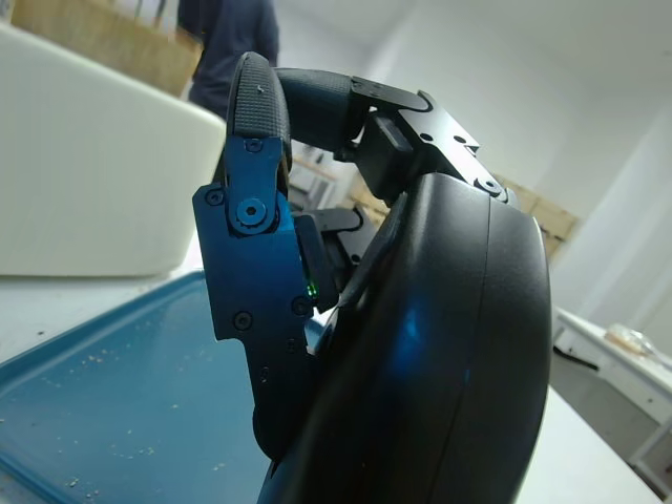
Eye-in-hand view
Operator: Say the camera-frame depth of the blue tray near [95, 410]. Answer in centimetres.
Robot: About 16.9 centimetres
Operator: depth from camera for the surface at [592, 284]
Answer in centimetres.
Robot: About 325.7 centimetres
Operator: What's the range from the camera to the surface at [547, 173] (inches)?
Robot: About 131.4 inches
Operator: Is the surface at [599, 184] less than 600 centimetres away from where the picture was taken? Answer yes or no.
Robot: Yes
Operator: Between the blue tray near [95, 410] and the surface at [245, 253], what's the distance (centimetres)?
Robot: About 16.8 centimetres
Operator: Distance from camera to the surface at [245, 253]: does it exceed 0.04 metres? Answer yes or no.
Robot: Yes
